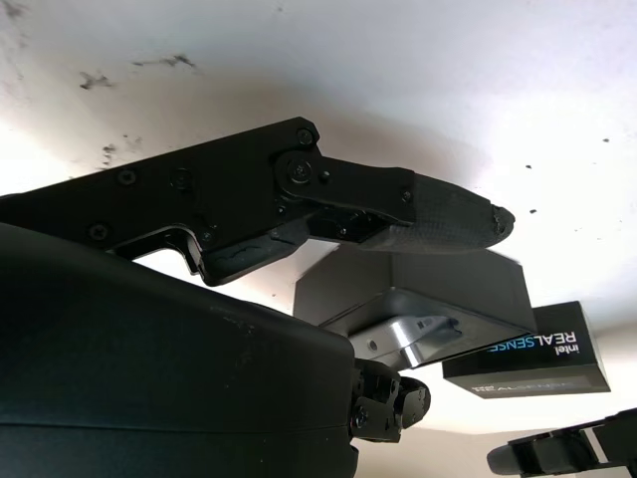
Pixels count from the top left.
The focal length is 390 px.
How far does the camera sit from the spot at pixel (292, 95)?
a. 13.2 centimetres b. 2.0 centimetres c. 3.8 centimetres d. 7.1 centimetres
Answer: a
Which is closer: the spot at pixel (48, 163), the spot at pixel (345, 28)?
a. the spot at pixel (48, 163) b. the spot at pixel (345, 28)
Answer: b
Tell me how far into the scene the spot at pixel (276, 110) sits, measured from the camera.
a. 9.6 centimetres b. 28.0 centimetres c. 13.7 centimetres d. 19.6 centimetres
Answer: c
What's the camera depth reading for the spot at pixel (332, 48)?
a. 11.8 centimetres b. 5.7 centimetres
Answer: a
Work out how far the spot at pixel (249, 81) is from the camera's viewpoint.
a. 4.9 centimetres b. 7.9 centimetres c. 20.8 centimetres d. 12.8 centimetres
Answer: d
Tell me the distance from the viewpoint to the spot at pixel (290, 59).
a. 20.2 centimetres b. 33.6 centimetres c. 55.9 centimetres d. 12.1 centimetres
Answer: d
